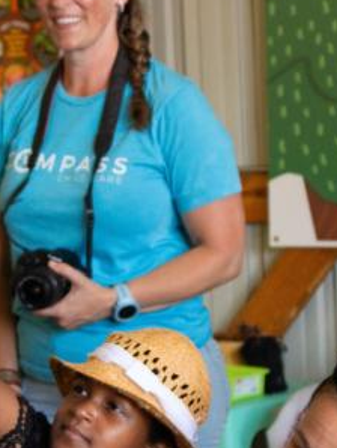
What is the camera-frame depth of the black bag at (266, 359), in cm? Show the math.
Edges: (260, 331), (264, 392)
Physical size across the view ≈ 17.6 cm
Size in the image = √((264 - 260)² + (392 - 331)²) = 61 px
Focal length ≈ 1220 px
Depth = focal length × physical size / size in the image = 1220 × 17.6 / 61 = 352.0 cm
